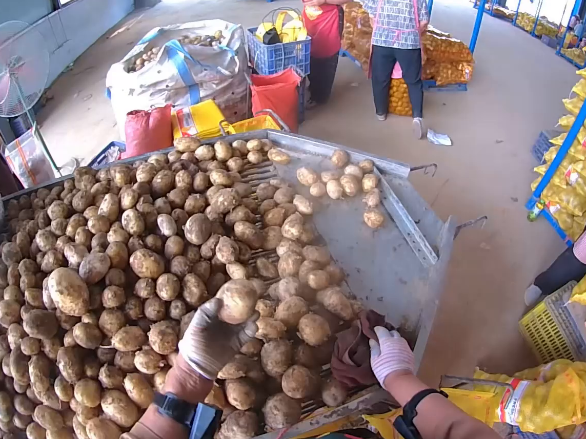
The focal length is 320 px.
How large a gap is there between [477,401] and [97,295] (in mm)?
990

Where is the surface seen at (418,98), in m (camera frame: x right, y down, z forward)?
(1.088, -1.071, 2.481)

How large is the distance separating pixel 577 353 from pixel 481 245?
103.8 centimetres

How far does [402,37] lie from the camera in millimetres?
2138

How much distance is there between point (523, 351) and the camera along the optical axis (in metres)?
1.364

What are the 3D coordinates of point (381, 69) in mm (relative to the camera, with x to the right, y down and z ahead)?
(760, -1327, 2481)

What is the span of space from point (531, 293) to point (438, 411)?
1.823 m

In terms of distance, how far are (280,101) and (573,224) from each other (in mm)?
2387

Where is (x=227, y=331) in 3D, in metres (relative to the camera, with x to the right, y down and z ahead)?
(-0.108, 0.179, 0.479)

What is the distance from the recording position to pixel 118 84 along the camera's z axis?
6.680 feet

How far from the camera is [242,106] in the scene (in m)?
2.291

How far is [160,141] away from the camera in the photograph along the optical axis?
1.660 m

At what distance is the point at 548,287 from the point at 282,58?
246.2 centimetres

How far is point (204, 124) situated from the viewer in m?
1.725

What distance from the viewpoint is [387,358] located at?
0.567 m

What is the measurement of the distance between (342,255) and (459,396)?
0.541 meters

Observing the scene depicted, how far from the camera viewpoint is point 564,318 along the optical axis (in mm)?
1201

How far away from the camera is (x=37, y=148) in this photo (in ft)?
5.648
